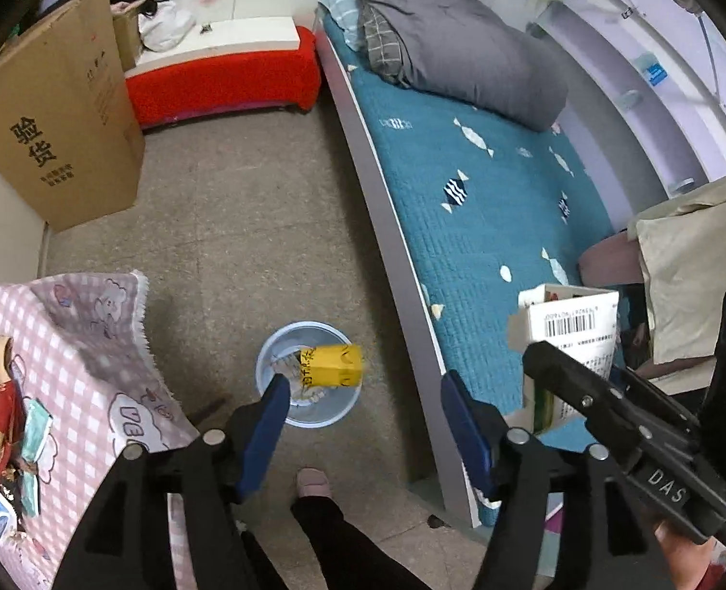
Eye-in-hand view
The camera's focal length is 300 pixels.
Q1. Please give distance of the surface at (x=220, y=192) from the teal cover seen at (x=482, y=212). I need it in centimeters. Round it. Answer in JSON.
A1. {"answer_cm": 90}

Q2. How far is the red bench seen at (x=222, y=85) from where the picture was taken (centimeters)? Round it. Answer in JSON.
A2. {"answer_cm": 84}

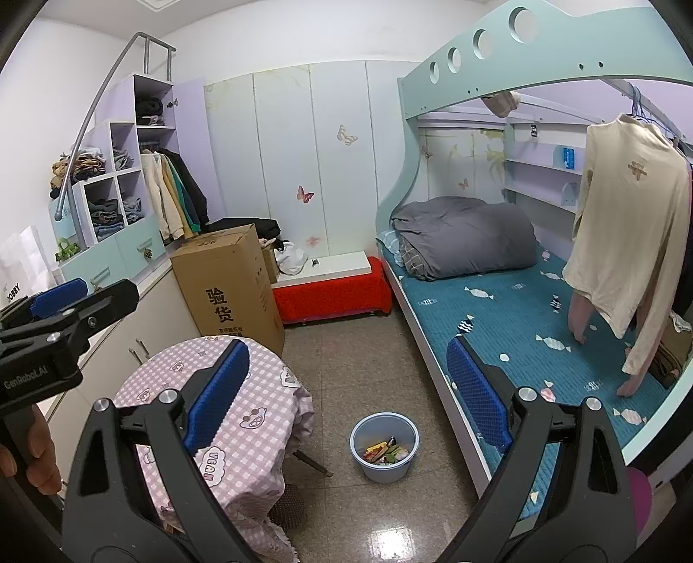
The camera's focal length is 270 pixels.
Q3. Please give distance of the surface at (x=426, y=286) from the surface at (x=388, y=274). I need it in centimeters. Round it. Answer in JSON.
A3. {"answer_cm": 42}

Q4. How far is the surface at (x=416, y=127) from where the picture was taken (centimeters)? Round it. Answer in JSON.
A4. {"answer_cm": 168}

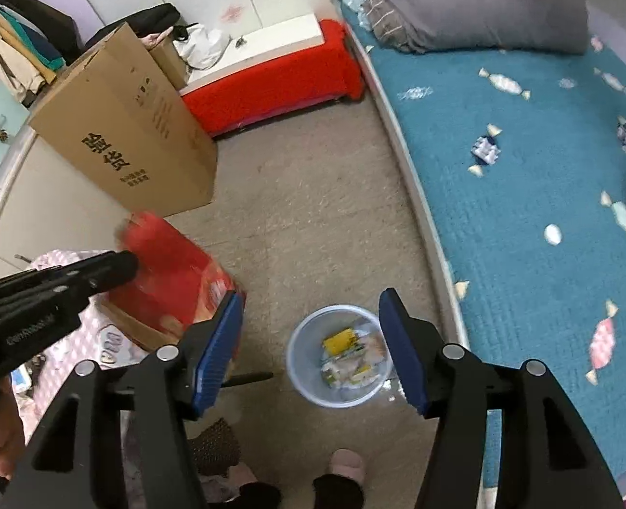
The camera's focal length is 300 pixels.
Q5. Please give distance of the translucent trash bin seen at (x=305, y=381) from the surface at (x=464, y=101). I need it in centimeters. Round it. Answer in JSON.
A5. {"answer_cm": 83}

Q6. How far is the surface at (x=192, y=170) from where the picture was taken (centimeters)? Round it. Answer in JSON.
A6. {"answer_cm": 115}

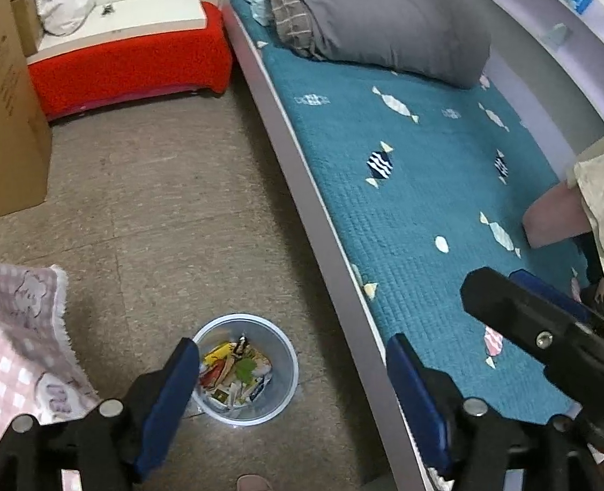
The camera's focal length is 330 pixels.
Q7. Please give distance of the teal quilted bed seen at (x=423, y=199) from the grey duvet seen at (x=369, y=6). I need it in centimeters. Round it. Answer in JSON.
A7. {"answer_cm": 62}

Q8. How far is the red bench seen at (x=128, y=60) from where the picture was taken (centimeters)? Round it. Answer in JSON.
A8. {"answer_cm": 94}

